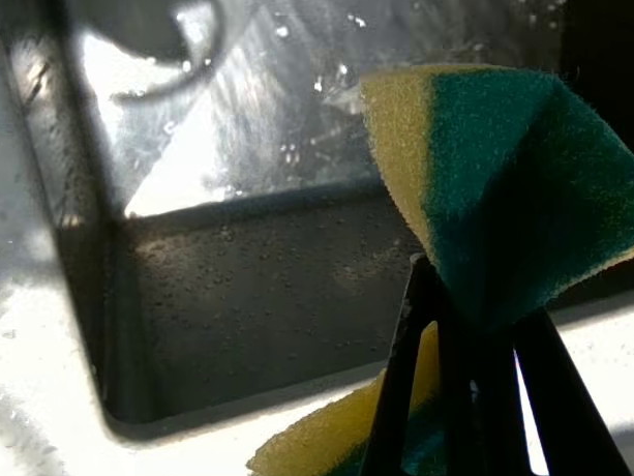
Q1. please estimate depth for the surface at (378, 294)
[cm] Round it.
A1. Looks like 38 centimetres.

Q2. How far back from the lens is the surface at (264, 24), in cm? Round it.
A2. 45 centimetres from the camera.

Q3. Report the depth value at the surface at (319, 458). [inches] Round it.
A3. The depth is 5 inches.

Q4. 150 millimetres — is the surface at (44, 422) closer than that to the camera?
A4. No.

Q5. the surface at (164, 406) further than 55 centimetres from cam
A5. No.

